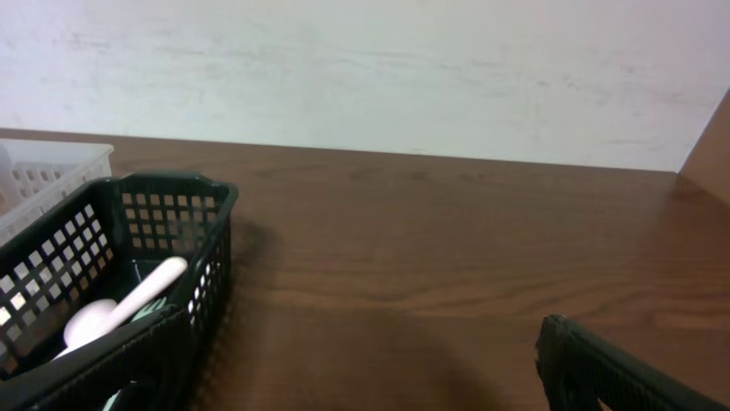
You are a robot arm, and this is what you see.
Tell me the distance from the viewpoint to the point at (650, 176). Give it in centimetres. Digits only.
61.6
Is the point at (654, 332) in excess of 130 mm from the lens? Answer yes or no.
yes
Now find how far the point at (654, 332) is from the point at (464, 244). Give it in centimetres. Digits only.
18.3
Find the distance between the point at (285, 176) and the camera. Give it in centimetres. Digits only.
52.8
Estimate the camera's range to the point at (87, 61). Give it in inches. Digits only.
21.2
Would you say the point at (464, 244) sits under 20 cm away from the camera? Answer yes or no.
no
